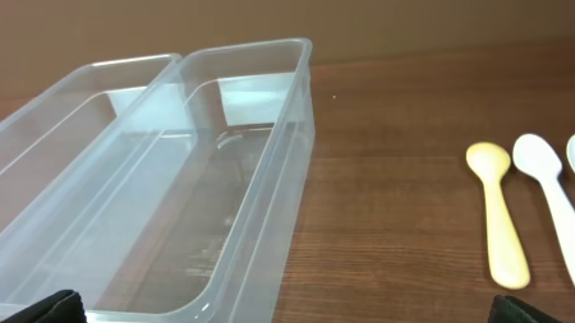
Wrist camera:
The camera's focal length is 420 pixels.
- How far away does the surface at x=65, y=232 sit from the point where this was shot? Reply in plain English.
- Seen from the camera, the surface at x=65, y=232 lies at a depth of 280 mm.
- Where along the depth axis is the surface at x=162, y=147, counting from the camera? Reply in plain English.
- The surface at x=162, y=147 has a depth from the camera of 413 mm.
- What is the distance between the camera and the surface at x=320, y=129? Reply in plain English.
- The estimated depth of the surface at x=320, y=129 from the camera is 447 mm.
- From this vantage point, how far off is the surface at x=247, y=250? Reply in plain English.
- The surface at x=247, y=250 sits 208 mm from the camera.
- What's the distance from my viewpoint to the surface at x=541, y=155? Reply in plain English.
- Seen from the camera, the surface at x=541, y=155 lies at a depth of 333 mm.
